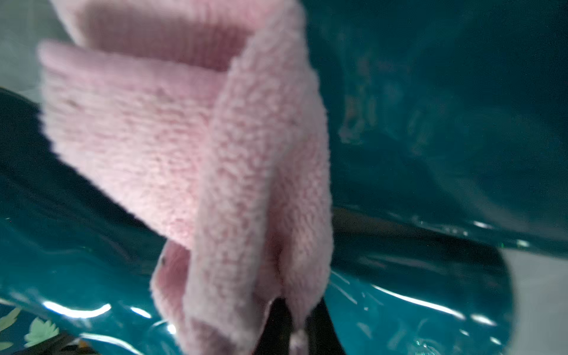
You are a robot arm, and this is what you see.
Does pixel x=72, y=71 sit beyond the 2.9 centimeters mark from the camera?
Yes

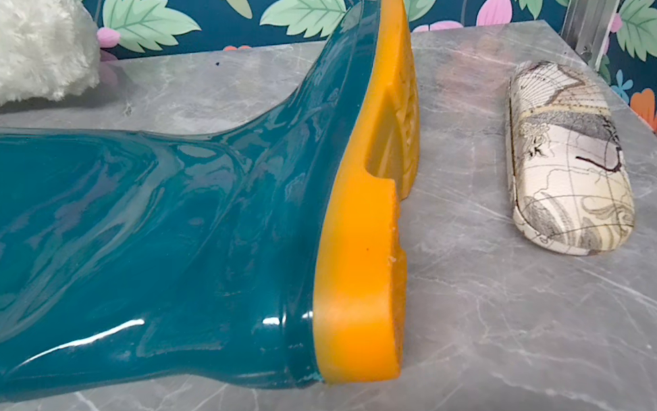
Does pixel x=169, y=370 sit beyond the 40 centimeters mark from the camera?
No

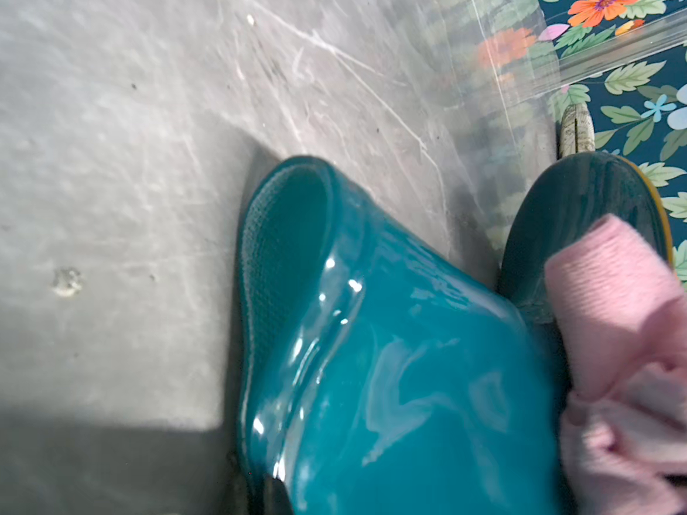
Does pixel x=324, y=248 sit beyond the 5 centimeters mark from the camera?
Yes

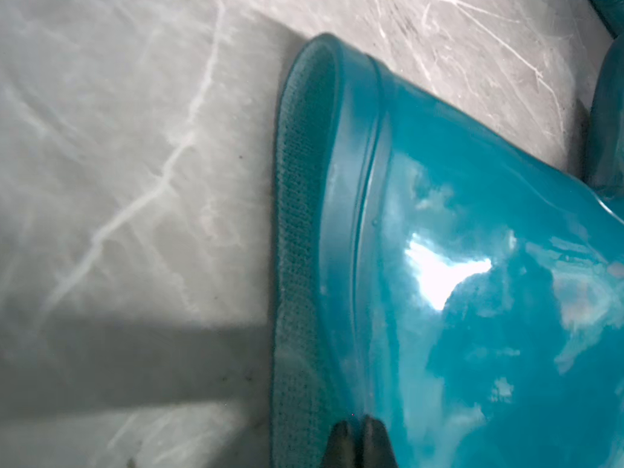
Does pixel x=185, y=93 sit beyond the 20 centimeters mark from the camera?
No

